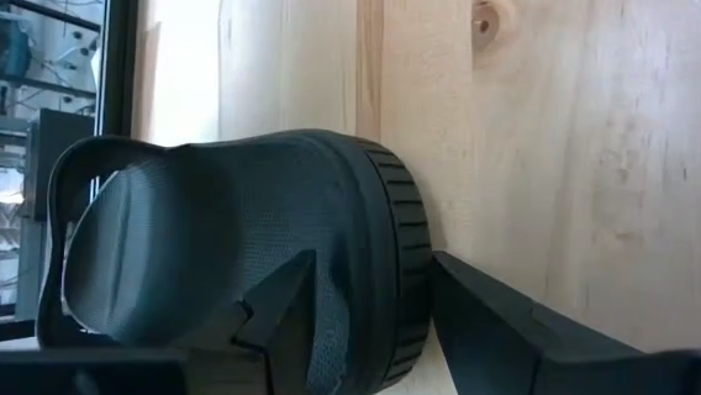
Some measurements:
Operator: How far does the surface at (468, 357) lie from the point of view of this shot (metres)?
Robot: Maybe 0.081 m.
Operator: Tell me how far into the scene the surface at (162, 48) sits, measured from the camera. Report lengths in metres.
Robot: 0.281 m.
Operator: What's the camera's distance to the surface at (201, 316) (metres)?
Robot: 0.144 m from the camera.
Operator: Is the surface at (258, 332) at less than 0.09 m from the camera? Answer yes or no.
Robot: Yes
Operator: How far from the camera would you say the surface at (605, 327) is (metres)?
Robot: That's 0.094 m.
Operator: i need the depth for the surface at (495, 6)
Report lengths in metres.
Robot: About 0.118 m.
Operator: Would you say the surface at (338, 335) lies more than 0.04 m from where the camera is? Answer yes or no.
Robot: Yes
